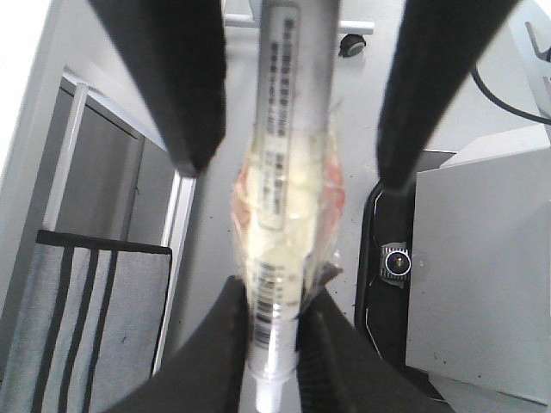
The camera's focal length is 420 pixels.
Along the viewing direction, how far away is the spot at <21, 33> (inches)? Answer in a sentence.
The spot at <21, 33> is at a depth of 10.5 in.
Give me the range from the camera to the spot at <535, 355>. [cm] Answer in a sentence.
The estimated depth of the spot at <535, 355> from the camera is 45.9 cm.
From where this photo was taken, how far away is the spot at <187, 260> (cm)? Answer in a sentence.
The range from the camera to the spot at <187, 260> is 104.5 cm.
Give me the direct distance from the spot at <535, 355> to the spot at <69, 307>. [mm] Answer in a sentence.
A string stretched from the spot at <535, 355> to the spot at <69, 307> would measure 475 mm.
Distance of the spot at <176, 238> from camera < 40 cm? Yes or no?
no
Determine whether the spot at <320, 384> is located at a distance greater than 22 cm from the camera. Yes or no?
no
